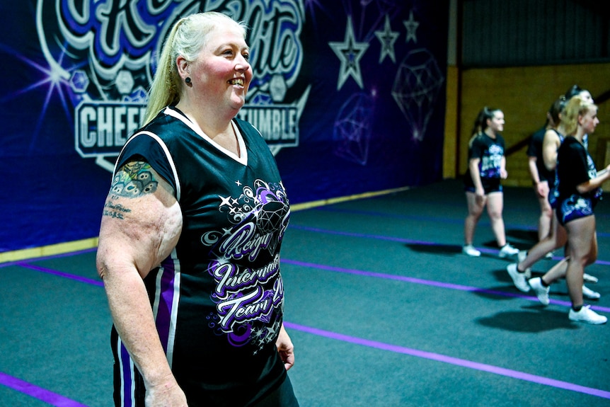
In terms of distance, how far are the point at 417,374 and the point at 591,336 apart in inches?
59.2

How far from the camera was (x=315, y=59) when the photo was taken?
10.8 m

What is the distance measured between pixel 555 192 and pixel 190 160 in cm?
398

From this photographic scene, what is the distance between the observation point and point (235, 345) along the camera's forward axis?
177cm

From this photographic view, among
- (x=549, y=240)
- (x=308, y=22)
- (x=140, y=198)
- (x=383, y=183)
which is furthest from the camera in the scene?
(x=383, y=183)

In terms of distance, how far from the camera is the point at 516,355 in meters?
4.16

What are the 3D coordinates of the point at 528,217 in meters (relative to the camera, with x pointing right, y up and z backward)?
(3.41, -0.22, -9.77)

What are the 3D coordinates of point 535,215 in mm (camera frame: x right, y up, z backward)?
(3596, -188, -9992)

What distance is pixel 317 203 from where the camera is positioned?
1121 cm

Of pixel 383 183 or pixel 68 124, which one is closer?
pixel 68 124

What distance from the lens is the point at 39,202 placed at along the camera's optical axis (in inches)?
279

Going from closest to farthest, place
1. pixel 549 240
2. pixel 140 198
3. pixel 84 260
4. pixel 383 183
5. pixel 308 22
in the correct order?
pixel 140 198 < pixel 549 240 < pixel 84 260 < pixel 308 22 < pixel 383 183

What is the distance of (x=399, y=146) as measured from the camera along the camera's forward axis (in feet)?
43.5

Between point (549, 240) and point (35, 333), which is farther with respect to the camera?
point (549, 240)

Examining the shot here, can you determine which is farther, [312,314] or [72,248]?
[72,248]

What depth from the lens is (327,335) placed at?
4.50 metres

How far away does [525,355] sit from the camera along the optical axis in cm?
416

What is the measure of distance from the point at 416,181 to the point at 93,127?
820 centimetres

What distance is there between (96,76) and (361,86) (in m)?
5.88

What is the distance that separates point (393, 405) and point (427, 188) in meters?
10.5

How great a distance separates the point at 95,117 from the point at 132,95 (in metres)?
0.59

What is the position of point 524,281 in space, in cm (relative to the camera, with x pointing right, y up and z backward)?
(194, -69, -566)

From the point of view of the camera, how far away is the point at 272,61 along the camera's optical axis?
9.91m
